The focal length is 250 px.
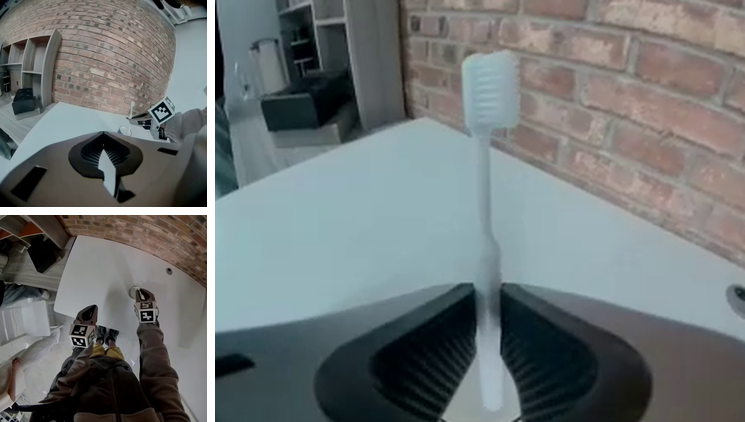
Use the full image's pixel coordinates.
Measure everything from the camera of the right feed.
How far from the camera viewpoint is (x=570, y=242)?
34.1 cm

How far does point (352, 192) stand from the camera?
0.403m

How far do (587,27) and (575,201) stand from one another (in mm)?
264

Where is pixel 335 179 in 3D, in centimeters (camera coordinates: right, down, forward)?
(-26.1, -5.1, 42.5)

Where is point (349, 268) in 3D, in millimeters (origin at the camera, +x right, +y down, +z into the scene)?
(-162, 75, 303)

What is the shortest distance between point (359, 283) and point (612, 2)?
1.538ft

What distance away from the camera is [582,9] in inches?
10.30

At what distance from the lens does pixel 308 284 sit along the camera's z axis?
281mm

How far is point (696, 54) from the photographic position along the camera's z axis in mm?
205

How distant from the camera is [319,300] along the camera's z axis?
0.882 ft

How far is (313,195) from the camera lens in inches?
15.40

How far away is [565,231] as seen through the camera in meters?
0.356

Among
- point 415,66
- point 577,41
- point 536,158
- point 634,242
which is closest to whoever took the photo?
point 577,41

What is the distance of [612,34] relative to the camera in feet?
0.844

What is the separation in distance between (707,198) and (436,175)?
42.2 centimetres

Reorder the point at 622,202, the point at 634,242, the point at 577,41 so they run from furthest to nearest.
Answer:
the point at 622,202
the point at 634,242
the point at 577,41

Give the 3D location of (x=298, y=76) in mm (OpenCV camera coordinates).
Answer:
(-847, -587, 927)

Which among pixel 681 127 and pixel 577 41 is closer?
pixel 681 127

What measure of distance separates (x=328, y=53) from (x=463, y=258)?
72.5 centimetres

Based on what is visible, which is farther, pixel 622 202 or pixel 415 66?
pixel 415 66

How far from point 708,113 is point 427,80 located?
55.8 centimetres

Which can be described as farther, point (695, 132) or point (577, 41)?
point (577, 41)

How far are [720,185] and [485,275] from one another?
0.353 m
